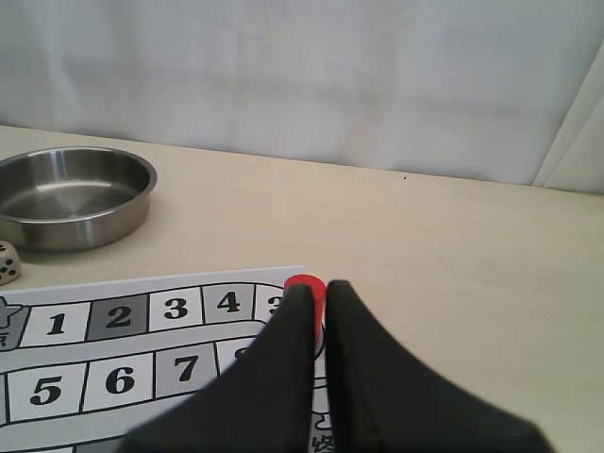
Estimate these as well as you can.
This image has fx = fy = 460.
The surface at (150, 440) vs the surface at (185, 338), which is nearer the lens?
the surface at (150, 440)
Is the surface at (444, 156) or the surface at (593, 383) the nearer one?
the surface at (593, 383)
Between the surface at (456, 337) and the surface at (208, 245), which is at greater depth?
the surface at (208, 245)
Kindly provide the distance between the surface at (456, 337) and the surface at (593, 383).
about 0.110 m
